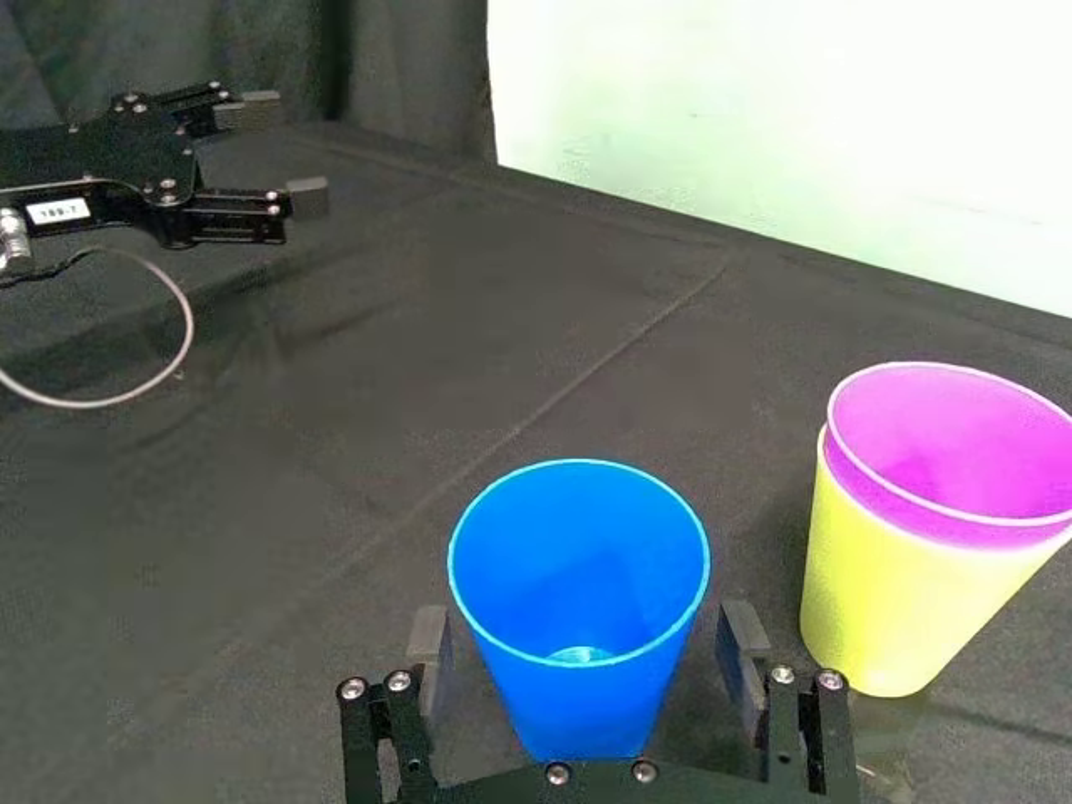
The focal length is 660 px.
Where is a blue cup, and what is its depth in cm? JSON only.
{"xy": [578, 561], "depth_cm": 20.7}
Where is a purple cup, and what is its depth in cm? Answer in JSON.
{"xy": [955, 453], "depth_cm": 20.0}
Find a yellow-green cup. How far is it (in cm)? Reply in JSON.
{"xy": [895, 602], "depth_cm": 17.4}
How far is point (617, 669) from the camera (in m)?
0.141
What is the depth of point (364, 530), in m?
0.279
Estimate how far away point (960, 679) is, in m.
0.215
